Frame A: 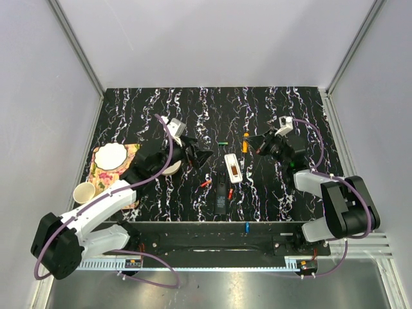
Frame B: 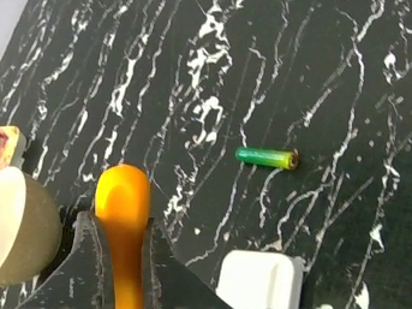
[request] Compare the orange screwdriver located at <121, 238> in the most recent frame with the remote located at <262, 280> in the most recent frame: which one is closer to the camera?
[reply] The orange screwdriver is closest.
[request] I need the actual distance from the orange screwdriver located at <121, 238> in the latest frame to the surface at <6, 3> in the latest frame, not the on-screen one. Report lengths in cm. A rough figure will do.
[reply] Just about 79 cm.
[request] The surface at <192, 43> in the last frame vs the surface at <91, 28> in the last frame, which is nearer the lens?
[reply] The surface at <192, 43> in the last frame is closer to the camera.
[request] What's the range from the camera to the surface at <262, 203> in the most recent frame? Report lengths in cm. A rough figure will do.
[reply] I'd say 31 cm.
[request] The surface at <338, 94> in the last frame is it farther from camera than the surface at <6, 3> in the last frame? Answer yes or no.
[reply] no
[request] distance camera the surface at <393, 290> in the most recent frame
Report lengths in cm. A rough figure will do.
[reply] Approximately 24 cm.
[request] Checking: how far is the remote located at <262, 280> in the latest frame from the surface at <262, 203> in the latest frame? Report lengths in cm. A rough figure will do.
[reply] It's about 6 cm.
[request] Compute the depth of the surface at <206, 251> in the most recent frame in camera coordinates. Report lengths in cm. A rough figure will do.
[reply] The depth is 32 cm.
